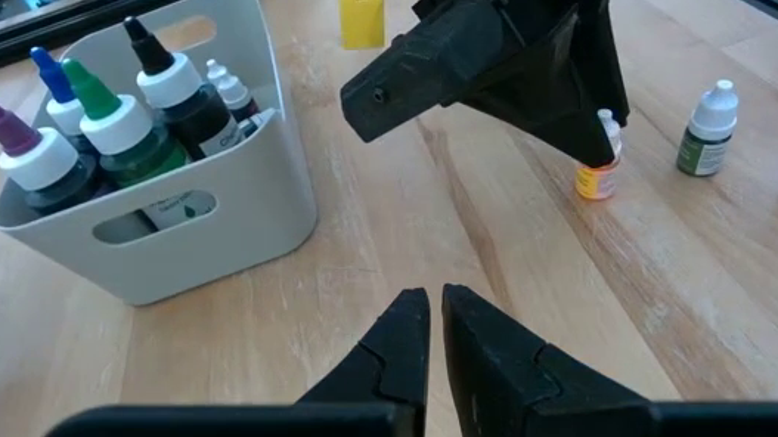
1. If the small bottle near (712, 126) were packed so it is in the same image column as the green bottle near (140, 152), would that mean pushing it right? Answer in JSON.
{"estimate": "no"}
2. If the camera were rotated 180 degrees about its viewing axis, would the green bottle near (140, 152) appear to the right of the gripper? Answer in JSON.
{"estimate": "yes"}
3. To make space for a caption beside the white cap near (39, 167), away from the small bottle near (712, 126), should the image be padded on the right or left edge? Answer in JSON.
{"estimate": "left"}
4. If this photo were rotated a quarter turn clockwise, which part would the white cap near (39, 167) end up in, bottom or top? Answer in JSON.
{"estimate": "top"}
